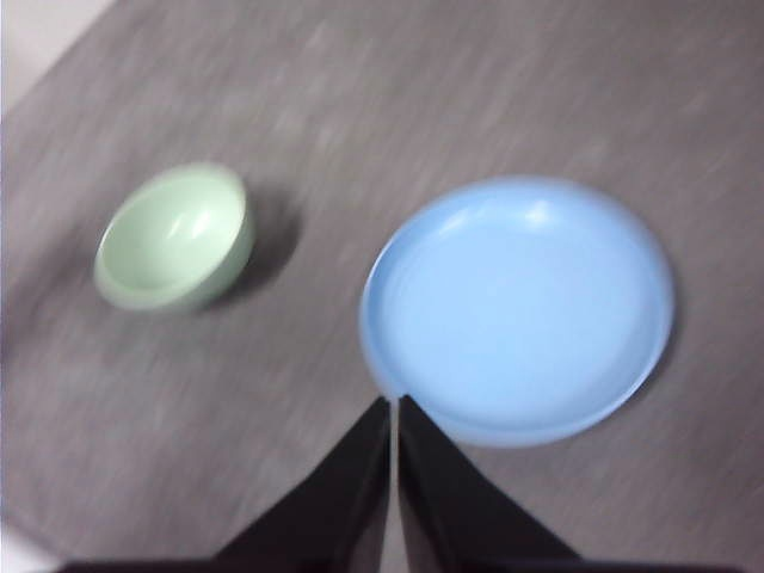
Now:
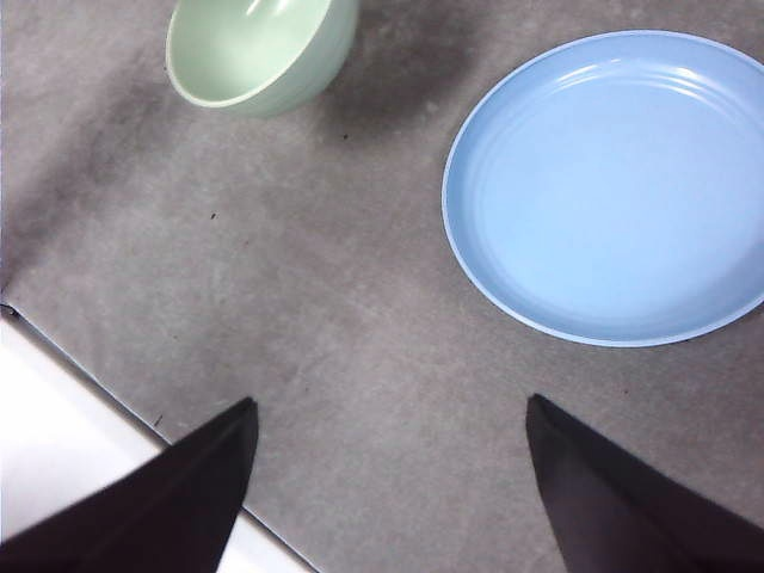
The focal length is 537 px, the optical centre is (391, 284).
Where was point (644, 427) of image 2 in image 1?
[563, 516]
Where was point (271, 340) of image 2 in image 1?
[215, 476]
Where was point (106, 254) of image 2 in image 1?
[48, 407]
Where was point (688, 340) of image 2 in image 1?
[588, 430]
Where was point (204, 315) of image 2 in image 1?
[147, 458]
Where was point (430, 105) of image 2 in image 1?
[351, 244]
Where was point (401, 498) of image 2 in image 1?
out of view
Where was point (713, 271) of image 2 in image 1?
[599, 366]
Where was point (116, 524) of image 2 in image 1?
on the gripper
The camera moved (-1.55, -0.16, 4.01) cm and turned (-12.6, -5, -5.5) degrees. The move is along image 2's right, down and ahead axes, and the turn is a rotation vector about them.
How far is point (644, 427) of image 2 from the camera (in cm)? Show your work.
Match in image 1: (563, 516)
Lens distortion: small
Corrected for the turn = (563, 516) rotated by (12.6, 5, 5.5) degrees = (585, 407)
Disparity in x = 585 - 644 = -59 px
Pixels from centre = 585 - 391 = 194 px
Depth = (focal length * move right - pixels from centre * move ahead) / disparity = (537 * (-1.55) - 194 * 4.01) / (-59) = (-832.35 - 777.94) / (-59) = -1610.29 / (-59) = 27.3 cm
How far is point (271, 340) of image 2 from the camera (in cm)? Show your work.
Match in image 1: (215, 476)
Lens distortion: small
Corrected for the turn = (215, 476) rotated by (12.6, 5, 5.5) degrees = (262, 334)
Disparity in x = 262 - 271 = -9 px, too small to triangulate
Estimated depth ~ 37.0 cm
